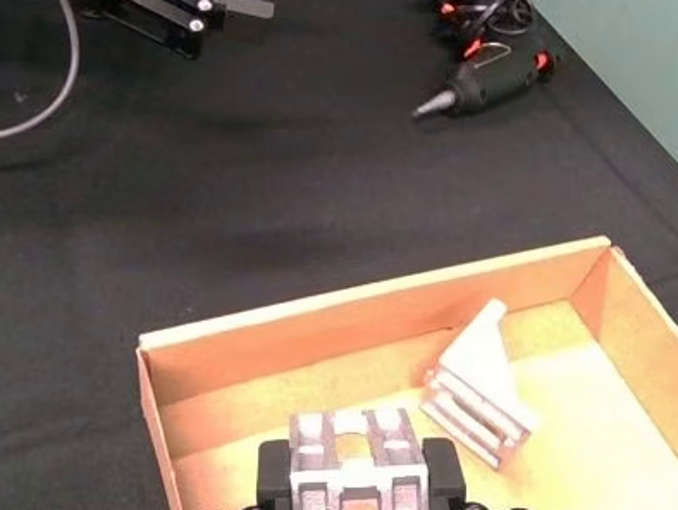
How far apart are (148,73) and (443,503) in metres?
0.291

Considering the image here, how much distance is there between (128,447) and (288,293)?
0.092m

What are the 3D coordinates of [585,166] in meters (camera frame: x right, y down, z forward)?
(0.140, -0.051, 0.391)

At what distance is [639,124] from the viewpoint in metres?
0.428

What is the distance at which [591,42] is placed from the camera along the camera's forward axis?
0.816 meters

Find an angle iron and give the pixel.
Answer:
(358, 509)

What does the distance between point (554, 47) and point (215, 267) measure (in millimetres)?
304

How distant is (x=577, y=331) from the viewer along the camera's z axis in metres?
0.312

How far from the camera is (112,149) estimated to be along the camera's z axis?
32.0 cm

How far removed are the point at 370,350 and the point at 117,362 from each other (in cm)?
10.0

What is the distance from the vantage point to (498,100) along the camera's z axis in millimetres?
405

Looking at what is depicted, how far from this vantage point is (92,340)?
25.7 centimetres

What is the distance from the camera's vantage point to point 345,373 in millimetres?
271

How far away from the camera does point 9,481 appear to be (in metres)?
0.219

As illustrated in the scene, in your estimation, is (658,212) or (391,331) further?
(658,212)

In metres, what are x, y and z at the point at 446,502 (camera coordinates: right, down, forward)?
(0.022, 0.052, 0.145)

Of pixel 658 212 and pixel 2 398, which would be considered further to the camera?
pixel 658 212

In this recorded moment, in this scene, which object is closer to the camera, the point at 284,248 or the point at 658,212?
the point at 284,248
